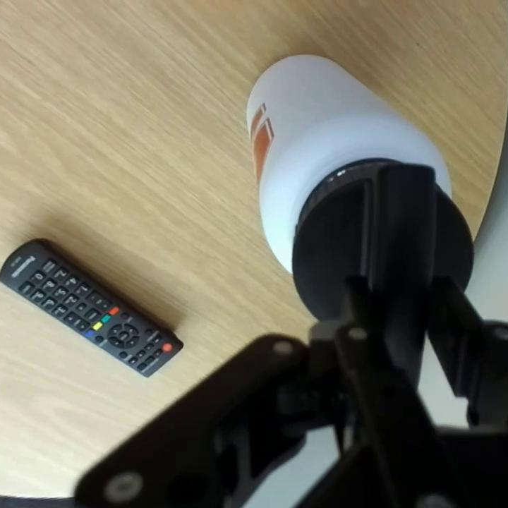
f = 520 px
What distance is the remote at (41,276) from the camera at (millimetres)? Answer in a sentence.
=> Its depth is about 413mm.
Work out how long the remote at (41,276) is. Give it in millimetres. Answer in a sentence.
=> It's 155mm long.
